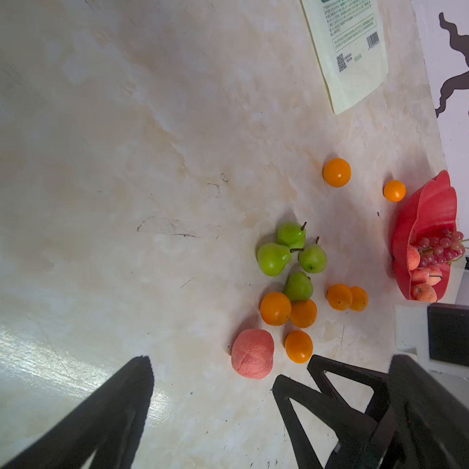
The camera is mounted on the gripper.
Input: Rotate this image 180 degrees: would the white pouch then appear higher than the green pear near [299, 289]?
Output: No
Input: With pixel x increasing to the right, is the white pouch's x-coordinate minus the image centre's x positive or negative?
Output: Positive
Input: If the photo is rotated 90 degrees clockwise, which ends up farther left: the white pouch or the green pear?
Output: The green pear
